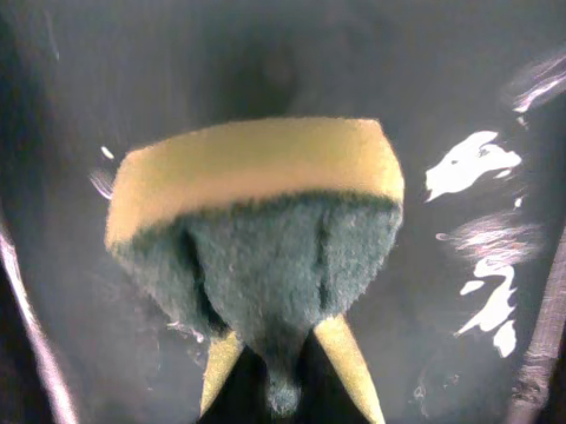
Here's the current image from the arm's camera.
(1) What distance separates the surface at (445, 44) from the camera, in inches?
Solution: 3.7 inches
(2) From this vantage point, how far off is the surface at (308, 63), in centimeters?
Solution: 9.5 centimeters
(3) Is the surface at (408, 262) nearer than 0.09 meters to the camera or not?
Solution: No
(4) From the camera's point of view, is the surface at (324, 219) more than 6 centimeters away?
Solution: Yes
